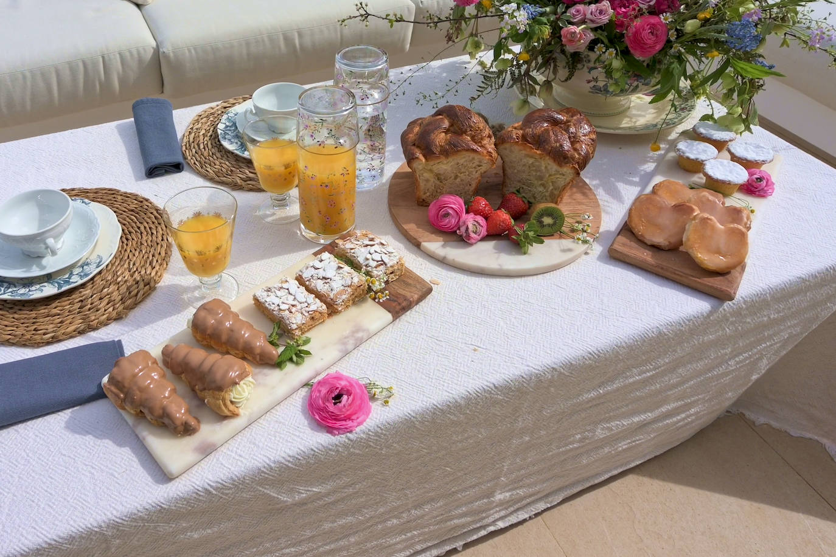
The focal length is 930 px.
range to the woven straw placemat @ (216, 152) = 122.8 centimeters
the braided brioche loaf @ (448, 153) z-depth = 110.4 centimeters
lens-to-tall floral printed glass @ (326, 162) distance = 103.6 centimeters
